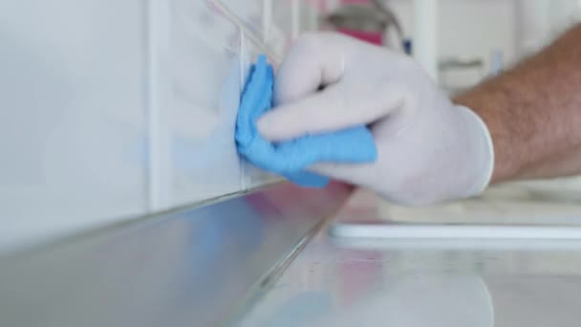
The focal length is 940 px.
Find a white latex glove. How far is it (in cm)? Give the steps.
Pixel: (392, 115)
Opposite edges: (281, 65), (489, 180)
Span in pixels = √((489 − 281)² + (180 − 65)²) = 238 px
Physical span ≈ 15.5 cm
Distance = focal length × physical span ÷ span in pixels = 940 × 15.5 ÷ 238 = 61.2 cm
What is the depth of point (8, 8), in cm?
37.6
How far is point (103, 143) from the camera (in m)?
0.430
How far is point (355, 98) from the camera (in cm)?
57.2
